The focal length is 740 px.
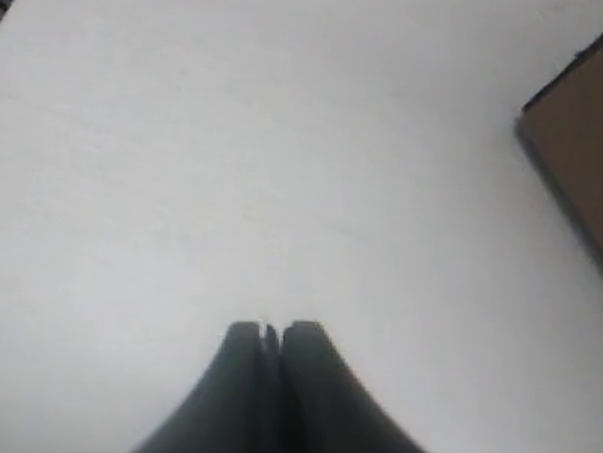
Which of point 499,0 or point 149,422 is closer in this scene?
point 149,422

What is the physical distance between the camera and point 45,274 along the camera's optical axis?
22.8 cm

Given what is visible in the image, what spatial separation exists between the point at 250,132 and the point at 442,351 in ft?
0.32

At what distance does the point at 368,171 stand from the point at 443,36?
0.211 feet

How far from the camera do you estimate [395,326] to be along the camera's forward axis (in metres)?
0.24

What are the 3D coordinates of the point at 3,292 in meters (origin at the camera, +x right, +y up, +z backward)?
(-0.090, -0.020, -0.224)

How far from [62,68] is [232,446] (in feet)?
0.66

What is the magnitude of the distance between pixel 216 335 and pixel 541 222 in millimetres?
120

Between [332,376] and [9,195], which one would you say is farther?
[9,195]

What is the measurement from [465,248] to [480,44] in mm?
82

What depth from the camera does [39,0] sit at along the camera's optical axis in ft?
0.84

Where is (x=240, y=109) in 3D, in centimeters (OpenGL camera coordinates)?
(-2.1, 4.1, -25.8)

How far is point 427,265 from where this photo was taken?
25.1 centimetres

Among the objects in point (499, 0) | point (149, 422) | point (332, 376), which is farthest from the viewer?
point (499, 0)

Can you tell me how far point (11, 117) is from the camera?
0.790 feet

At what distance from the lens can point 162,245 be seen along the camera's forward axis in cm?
23.8

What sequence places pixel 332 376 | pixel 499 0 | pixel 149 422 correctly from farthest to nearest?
pixel 499 0 > pixel 149 422 > pixel 332 376

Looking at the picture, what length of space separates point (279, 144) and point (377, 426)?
0.588ft

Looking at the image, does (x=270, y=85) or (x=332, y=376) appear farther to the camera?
(x=270, y=85)

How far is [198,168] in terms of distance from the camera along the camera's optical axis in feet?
0.81

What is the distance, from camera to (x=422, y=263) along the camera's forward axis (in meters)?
0.25

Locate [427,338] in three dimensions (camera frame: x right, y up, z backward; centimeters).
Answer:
(4.1, -3.6, -24.2)

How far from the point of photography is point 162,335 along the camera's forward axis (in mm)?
229
